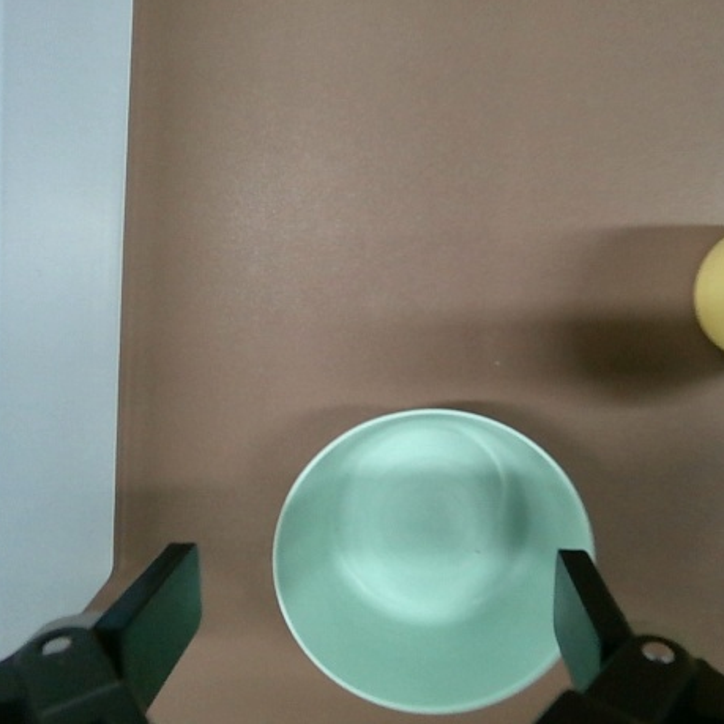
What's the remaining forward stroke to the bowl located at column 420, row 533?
10.0 centimetres.
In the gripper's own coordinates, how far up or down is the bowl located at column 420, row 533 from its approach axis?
Down 2.6 centimetres.
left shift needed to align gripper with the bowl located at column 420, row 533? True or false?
False.
